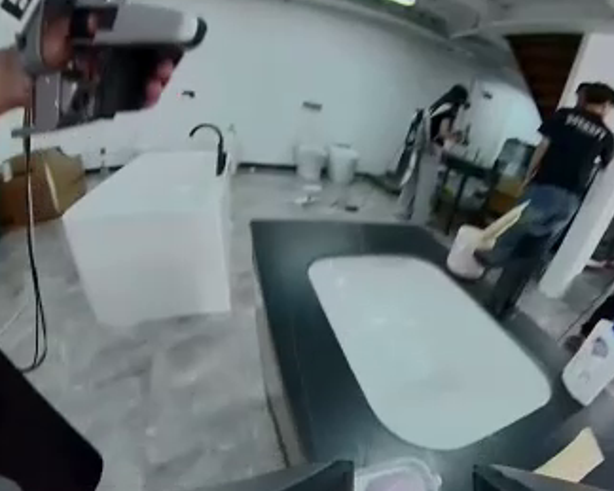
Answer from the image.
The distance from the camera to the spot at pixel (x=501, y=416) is 0.24 m.
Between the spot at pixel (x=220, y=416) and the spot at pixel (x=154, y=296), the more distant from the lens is the spot at pixel (x=154, y=296).
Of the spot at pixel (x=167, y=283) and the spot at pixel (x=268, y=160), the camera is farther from the spot at pixel (x=268, y=160).
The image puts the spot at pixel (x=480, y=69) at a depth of 4.37 m.
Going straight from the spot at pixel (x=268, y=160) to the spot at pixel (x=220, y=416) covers 4.35 m.
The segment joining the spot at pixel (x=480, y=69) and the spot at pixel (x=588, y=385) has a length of 5.93 m.
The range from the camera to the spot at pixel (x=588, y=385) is 0.23 m.
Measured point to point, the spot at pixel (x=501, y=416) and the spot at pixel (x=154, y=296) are 1.60 m apart.
